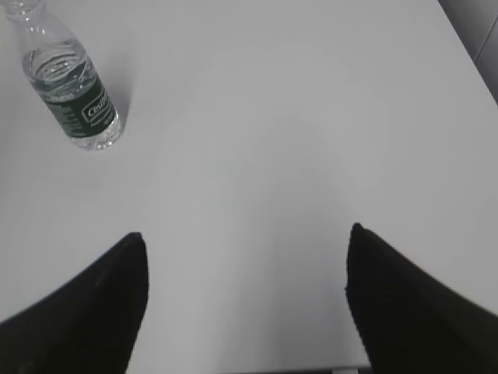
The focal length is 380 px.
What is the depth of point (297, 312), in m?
0.325
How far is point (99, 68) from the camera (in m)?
0.518
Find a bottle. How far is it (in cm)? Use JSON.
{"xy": [71, 86], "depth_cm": 36.3}
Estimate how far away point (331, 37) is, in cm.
52.6
